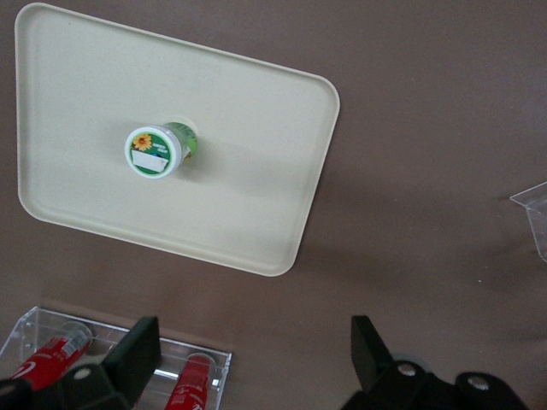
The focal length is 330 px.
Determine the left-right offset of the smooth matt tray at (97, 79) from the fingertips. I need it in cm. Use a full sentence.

The arm's lateral step to align the jaws with the smooth matt tray at (97, 79) is 20.8 cm to the left.

